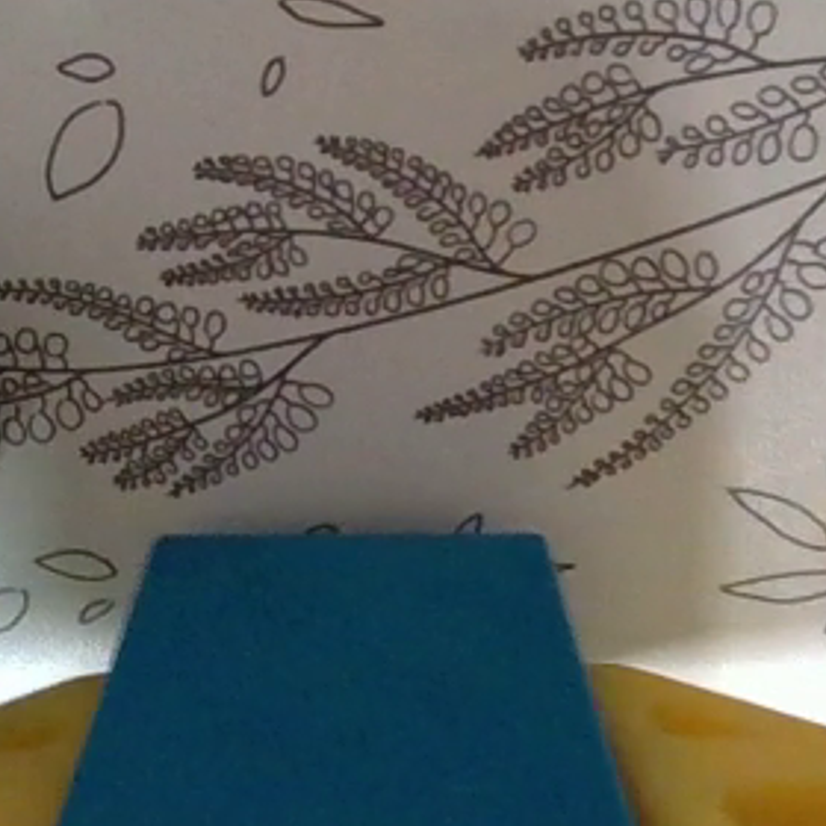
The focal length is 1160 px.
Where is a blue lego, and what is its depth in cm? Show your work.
Position in the image: (340, 756)
Opposite edges: (78, 764), (615, 764)
Apparent size = 615 - 78 = 537 px
True size: about 3.3 cm
Depth = focal length * true size / apparent size = 1160 * 3.3 / 537 = 7.1 cm
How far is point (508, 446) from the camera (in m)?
0.095
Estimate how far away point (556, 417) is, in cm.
9.5
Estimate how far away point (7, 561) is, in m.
0.099
